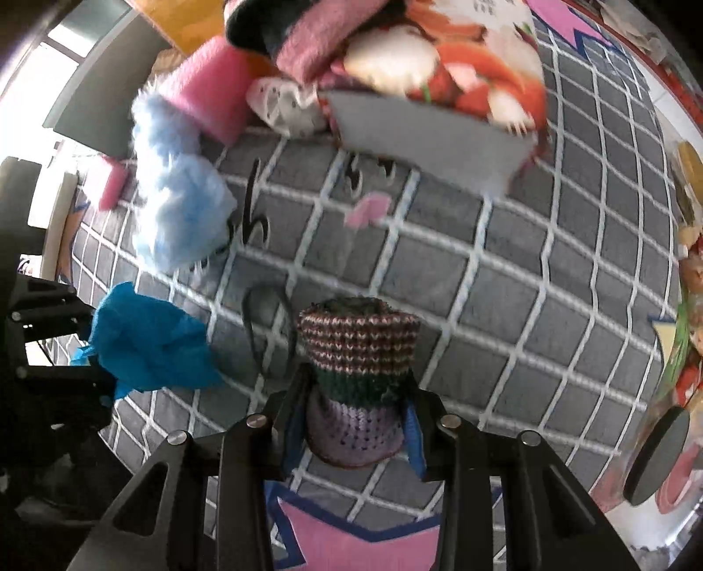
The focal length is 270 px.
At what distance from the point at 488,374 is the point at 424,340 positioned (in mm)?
41

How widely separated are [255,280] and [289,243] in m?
0.03

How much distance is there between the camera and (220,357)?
147 mm

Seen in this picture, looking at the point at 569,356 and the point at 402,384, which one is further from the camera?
the point at 569,356

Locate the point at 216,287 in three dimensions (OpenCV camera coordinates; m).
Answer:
(-0.082, -0.007, 0.146)

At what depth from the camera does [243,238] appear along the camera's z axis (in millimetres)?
142

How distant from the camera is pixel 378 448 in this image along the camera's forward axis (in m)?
0.09

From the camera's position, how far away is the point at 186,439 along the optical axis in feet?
0.20

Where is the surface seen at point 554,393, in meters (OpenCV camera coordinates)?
(0.116, 0.055, 0.120)

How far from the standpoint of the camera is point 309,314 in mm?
99

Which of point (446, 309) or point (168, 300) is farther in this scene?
point (168, 300)

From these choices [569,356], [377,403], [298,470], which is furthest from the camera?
[298,470]

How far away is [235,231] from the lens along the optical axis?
0.14m

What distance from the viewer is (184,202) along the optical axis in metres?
0.11

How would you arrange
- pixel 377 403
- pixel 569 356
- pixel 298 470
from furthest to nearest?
1. pixel 298 470
2. pixel 569 356
3. pixel 377 403

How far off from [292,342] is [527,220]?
0.473 feet

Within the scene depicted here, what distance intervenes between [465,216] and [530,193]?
0.05m

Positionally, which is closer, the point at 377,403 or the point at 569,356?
the point at 377,403

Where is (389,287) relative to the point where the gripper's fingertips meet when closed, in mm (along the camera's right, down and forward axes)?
(16, -43, 3)

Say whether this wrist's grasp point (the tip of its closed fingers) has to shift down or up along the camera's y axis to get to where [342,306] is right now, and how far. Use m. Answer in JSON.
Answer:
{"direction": "up", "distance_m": 0.034}

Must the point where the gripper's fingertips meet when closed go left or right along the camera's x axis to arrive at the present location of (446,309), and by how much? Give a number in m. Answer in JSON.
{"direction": "right", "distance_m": 0.044}

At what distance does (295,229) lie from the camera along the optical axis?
13.8cm

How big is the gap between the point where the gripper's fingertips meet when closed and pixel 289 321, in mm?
45

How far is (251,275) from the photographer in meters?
0.14

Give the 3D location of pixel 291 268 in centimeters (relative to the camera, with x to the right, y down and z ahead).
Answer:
(-3.4, -1.7, 13.9)

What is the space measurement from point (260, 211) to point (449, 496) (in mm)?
153

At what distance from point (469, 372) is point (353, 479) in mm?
94
